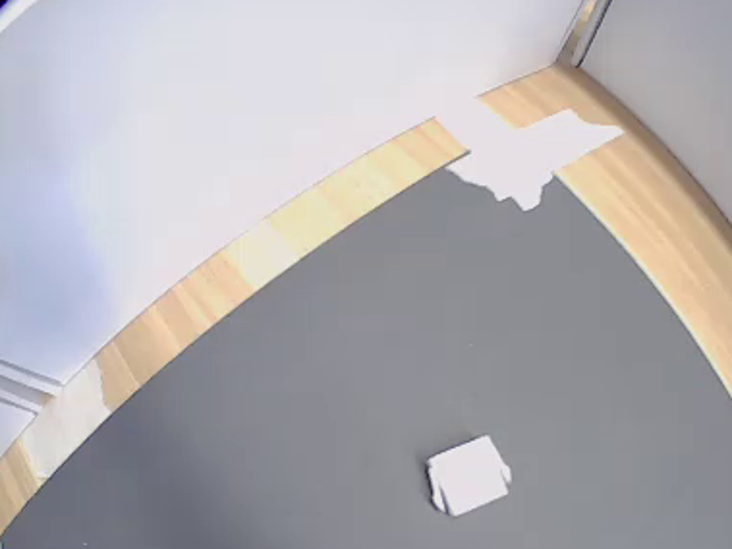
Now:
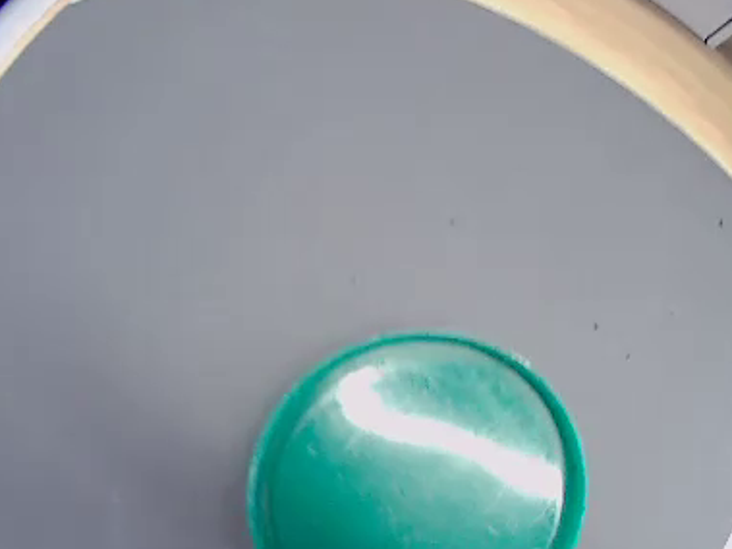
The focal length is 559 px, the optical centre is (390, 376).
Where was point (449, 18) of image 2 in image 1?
out of view
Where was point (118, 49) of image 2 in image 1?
[552, 371]
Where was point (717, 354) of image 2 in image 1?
out of view
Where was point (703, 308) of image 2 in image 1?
out of view
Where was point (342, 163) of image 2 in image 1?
out of view
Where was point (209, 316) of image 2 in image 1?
out of view
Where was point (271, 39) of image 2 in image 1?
[661, 451]
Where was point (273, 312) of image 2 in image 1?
out of view
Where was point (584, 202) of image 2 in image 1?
out of view
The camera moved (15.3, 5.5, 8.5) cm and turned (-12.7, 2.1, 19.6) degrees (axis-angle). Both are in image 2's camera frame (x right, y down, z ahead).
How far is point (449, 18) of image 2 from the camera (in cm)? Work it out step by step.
In image 1: out of view, so can't triangulate
Depth by eye ≈ 14.4 cm
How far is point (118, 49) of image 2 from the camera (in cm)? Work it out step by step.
In image 1: (552, 371)
Lens distortion: too large to triangulate
Depth by eye ≈ 13.6 cm
